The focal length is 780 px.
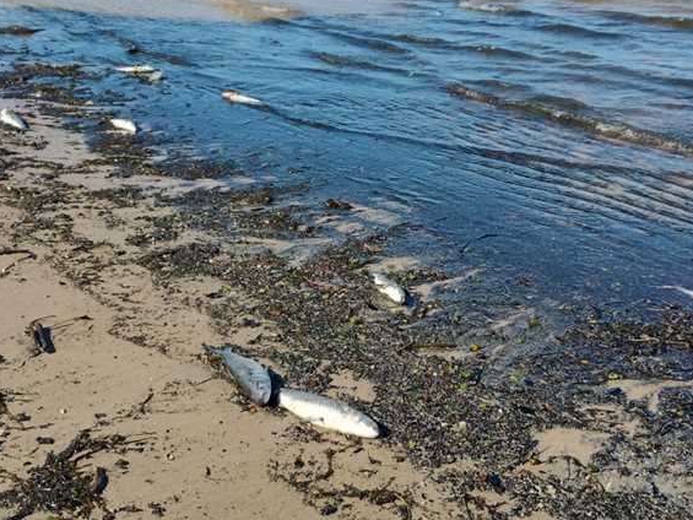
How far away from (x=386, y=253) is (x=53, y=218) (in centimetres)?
292

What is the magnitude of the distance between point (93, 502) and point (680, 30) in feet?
67.6

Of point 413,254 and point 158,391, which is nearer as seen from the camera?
point 158,391

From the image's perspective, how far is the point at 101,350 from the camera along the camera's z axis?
4989mm

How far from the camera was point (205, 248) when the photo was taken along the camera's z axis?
647cm

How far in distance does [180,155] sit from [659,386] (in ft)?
19.0

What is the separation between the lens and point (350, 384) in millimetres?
4839

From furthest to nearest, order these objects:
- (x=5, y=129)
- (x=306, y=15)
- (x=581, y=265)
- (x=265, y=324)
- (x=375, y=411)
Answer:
(x=306, y=15), (x=5, y=129), (x=581, y=265), (x=265, y=324), (x=375, y=411)

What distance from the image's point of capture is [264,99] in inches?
454

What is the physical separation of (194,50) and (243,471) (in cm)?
1221

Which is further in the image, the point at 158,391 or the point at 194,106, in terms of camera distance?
the point at 194,106

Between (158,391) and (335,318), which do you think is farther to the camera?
(335,318)

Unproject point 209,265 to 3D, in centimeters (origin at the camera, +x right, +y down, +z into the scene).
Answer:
(-108, 4, 618)

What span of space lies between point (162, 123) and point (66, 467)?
22.2 ft

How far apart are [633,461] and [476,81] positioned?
10177 millimetres

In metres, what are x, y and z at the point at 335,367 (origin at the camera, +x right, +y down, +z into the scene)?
(-0.07, 0.68, 5.00)

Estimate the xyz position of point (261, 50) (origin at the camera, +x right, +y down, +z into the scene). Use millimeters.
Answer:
(-1675, -4143, 15403)

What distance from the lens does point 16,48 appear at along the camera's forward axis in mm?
13855

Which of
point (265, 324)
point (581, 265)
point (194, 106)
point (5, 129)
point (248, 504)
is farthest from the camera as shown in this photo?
point (194, 106)

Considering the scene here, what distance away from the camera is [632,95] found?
42.5ft

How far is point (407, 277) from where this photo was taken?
6.24m

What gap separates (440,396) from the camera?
475 centimetres

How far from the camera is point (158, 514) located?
374 cm
